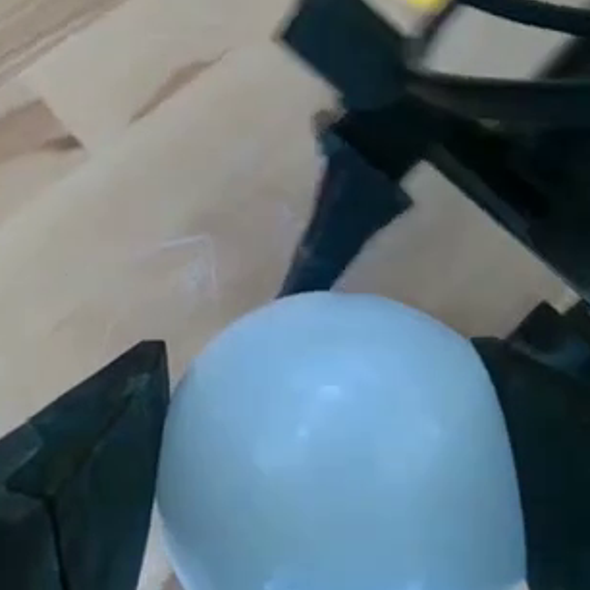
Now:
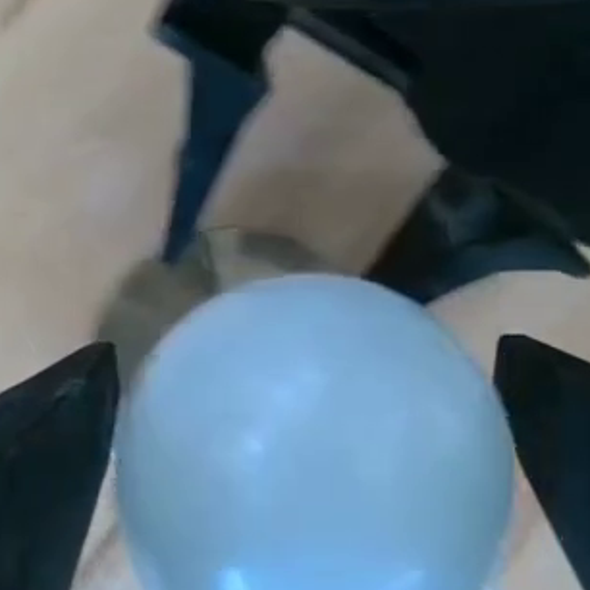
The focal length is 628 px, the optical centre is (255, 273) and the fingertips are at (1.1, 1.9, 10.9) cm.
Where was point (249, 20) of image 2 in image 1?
[402, 143]
